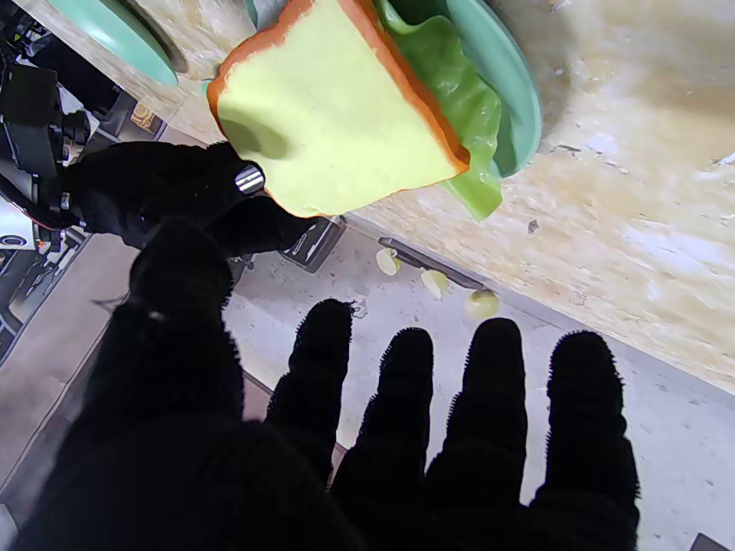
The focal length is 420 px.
### Compare the depth of pixel <599, 173> and pixel <519, 55>; which is closer to the camera?
It looks like pixel <519, 55> is nearer.

### At what distance from the camera does pixel <709, 372> appear? (in cm) No need to be exact.
42 cm, roughly.

### Taking pixel <641, 67> as the reference, how far behind it is pixel <587, 243> in depth? (in cm) No need to be exact.
Close to 16 cm.

### What distance is pixel <243, 207> from the camera at? (in cm) No need to be exact.
That's 30 cm.

### distance camera pixel <657, 382>
(in cm) No need to be exact.
The depth is 51 cm.

